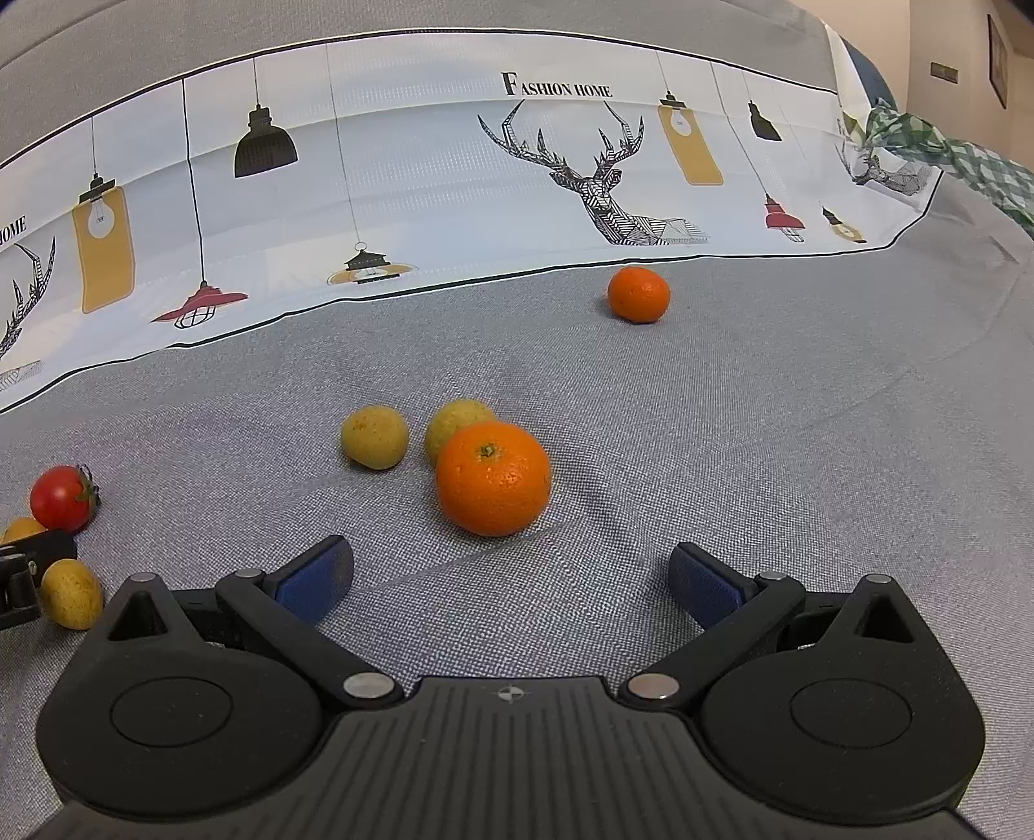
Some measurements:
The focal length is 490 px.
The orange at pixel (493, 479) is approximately 0.04 metres in width.
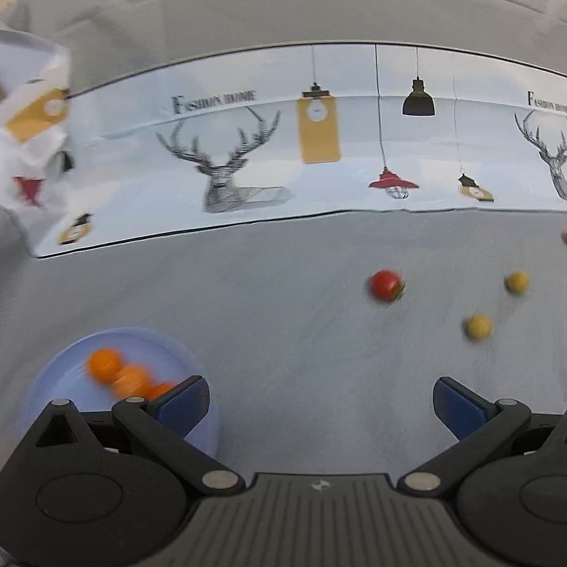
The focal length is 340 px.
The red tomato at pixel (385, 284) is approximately 0.03 metres in width.
